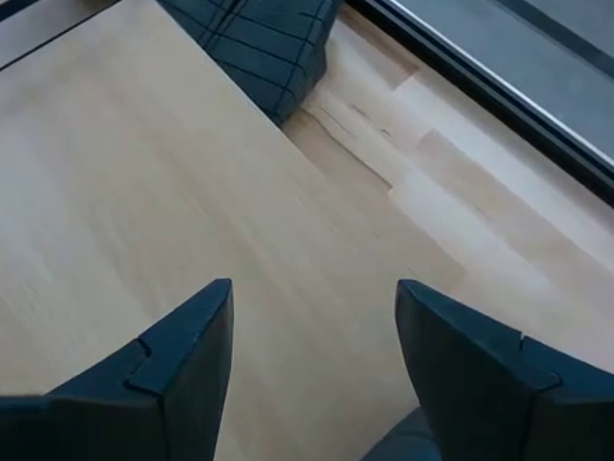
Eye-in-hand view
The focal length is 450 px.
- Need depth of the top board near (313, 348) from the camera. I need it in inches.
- 8.6 in
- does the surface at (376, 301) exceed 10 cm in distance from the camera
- yes
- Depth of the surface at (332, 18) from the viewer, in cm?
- 39.8 cm
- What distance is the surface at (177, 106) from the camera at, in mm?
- 258 mm
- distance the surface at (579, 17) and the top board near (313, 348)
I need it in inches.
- 72.9 in
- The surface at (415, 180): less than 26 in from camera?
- yes
